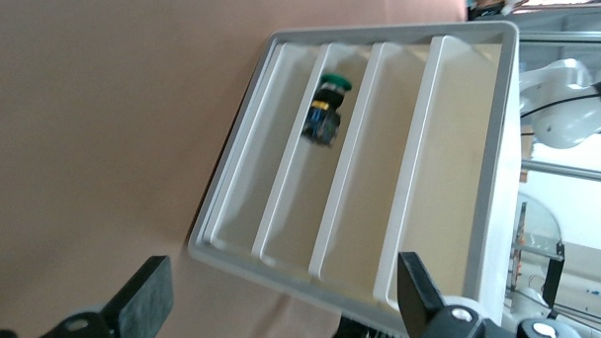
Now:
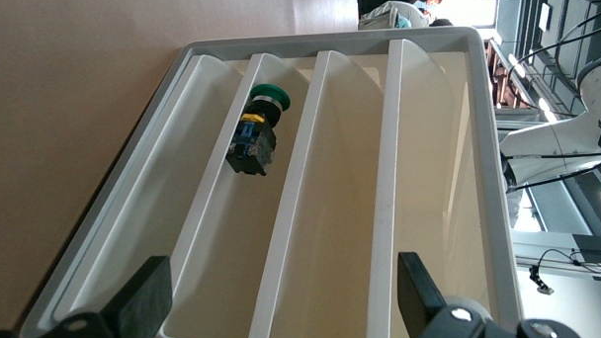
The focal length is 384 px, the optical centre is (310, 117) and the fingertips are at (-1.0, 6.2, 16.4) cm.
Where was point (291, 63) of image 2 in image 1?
[354, 49]
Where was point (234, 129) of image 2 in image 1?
[307, 112]
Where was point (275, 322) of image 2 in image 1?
[326, 259]
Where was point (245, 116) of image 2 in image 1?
[314, 102]
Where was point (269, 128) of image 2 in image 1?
[333, 112]
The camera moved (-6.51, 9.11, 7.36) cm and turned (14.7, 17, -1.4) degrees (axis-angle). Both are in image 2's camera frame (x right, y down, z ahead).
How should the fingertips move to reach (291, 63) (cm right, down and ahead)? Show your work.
Match in image 1: (354, 49)
Lens distortion: small
Corrected for the turn = (354, 49) rotated by (-14.7, -17, 1.4) degrees = (239, 149)
Shift in y = 149 - 63 = 86 px
Pixels from centre = 149 - 117 = 32 px
Depth = (focal length * move down - pixels from centre * move ahead) / shift = (384 * 9.11 - 32 * 7.36) / 86 = (3498.24 - 235.52) / 86 = 3262.72 / 86 = 37.9 cm
Right of the camera = (x - centre x) * depth / focal length = (291 - 310) * 37.9 / 384 = -1.9 cm
Down from the camera = (y - centre y) * depth / focal length = (63 - 117) * 37.9 / 384 = -5.3 cm
From the fingertips = (right, down, depth) - fingertips = (-1.9, -5.3, 37.9) - (-1.0, 6.2, 16.4) = (-0.9, -11.5, 21.5) cm
Is that point where the fingertips would close? no
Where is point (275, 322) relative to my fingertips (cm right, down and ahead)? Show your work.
Match in image 1: (326, 259)
Lens distortion: small
Corrected for the turn = (326, 259) rotated by (-14.7, -17, 1.4) degrees = (197, 394)
Shift in x = 197 - 275 = -78 px
Pixels from centre = 197 - 310 = -113 px
Depth = (focal length * move right - pixels from centre * move ahead) / shift = (384 * (-6.51) - (-113) * 7.36) / (-78) = (-2499.84 - (-831.68)) / (-78) = -1668.16 / (-78) = 21.4 cm
Right of the camera = (x - centre x) * depth / focal length = (275 - 310) * 21.4 / 384 = -2.0 cm
Down from the camera = (y - centre y) * depth / focal length = (322 - 117) * 21.4 / 384 = 11.4 cm
From the fingertips = (right, down, depth) - fingertips = (-2.0, 11.4, 21.4) - (-1.0, 6.2, 16.4) = (-1.0, 5.2, 5.0) cm
Is that point where the fingertips would close? no
